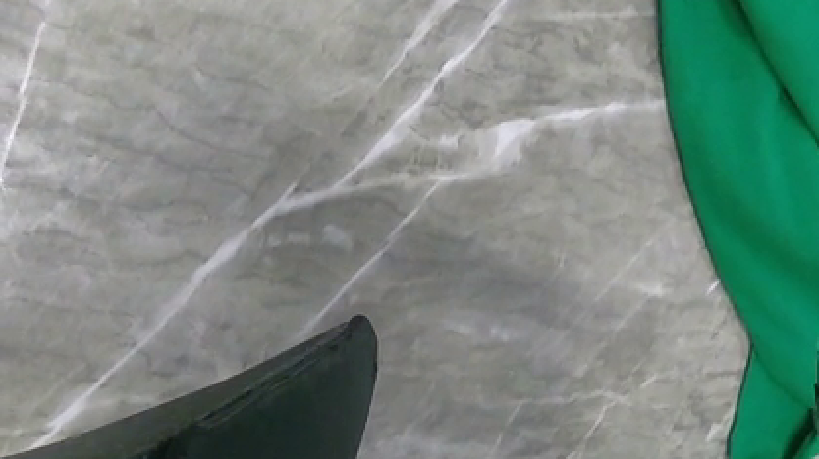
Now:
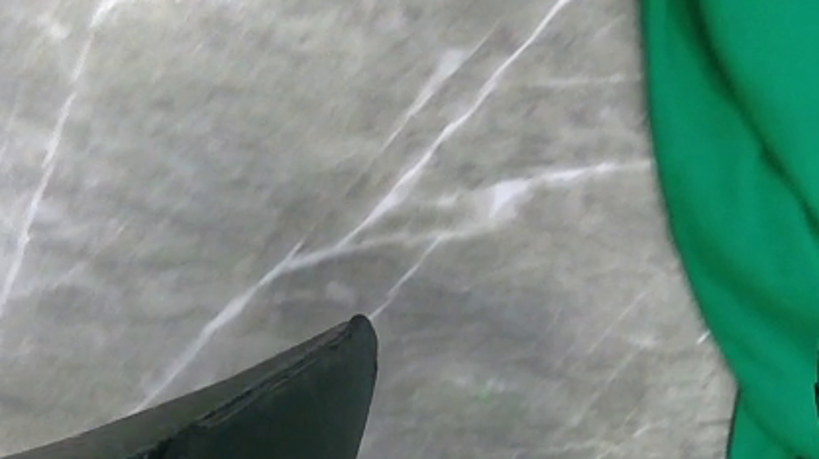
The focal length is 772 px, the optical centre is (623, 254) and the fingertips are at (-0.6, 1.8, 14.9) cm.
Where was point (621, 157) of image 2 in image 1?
[631, 97]
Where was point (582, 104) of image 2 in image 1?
[590, 40]
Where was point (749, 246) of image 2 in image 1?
[765, 193]
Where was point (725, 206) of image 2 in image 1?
[741, 152]
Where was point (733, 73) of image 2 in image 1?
[752, 9]
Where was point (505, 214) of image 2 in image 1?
[509, 156]
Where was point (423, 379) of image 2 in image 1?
[424, 327]
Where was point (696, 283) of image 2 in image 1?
[707, 231]
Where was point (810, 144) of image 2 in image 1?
out of view
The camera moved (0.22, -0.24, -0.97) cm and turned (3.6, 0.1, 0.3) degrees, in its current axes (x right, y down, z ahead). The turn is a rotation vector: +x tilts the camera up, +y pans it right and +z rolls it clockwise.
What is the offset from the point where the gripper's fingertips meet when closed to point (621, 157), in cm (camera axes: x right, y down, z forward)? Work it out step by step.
Match in image 1: (631, 97)
Lens distortion: small, but the shift is too small to rely on once the turn is undone
Depth ≈ 25.8 cm
Right of the camera = (x - centre x) × depth / focal length = (621 - 623) × 25.8 / 772 = -0.1 cm
Down from the camera = (y - centre y) × depth / focal length = (157 - 254) × 25.8 / 772 = -3.2 cm
From the fingertips = (right, down, depth) - fingertips = (-0.1, -3.2, 25.8) - (-0.6, 1.8, 14.9) = (0.5, -5.0, 10.9) cm
Between the fingers? no
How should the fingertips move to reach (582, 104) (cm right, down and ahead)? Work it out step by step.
Match in image 1: (590, 40)
Lens distortion: small, but the shift is too small to rely on once the turn is undone
Depth ≈ 24.6 cm
Right of the camera = (x - centre x) × depth / focal length = (582 - 623) × 24.6 / 772 = -1.3 cm
Down from the camera = (y - centre y) × depth / focal length = (104 - 254) × 24.6 / 772 = -4.8 cm
From the fingertips = (right, down, depth) - fingertips = (-1.3, -4.8, 24.6) - (-0.6, 1.8, 14.9) = (-0.7, -6.6, 9.7) cm
Between the fingers? no
